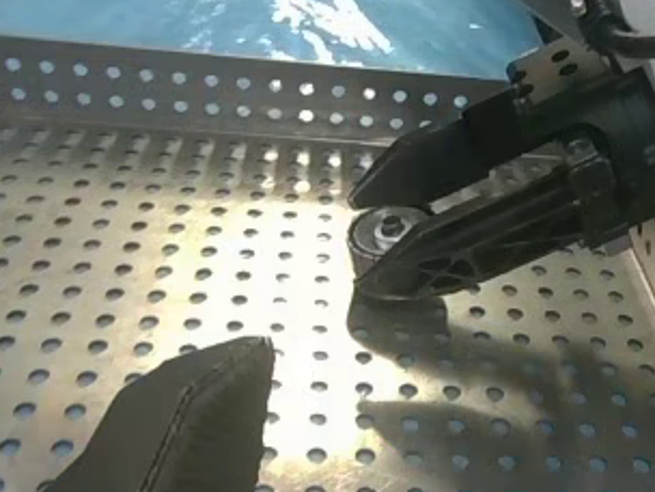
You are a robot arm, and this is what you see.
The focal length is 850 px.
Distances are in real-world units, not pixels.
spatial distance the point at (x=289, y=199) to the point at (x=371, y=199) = 63 millimetres
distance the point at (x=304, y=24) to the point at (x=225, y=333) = 284 millimetres
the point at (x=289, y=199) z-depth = 378 millimetres
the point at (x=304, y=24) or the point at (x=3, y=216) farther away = the point at (x=304, y=24)
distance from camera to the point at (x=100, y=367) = 286 millimetres
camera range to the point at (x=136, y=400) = 85 millimetres
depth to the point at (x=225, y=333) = 301 millimetres
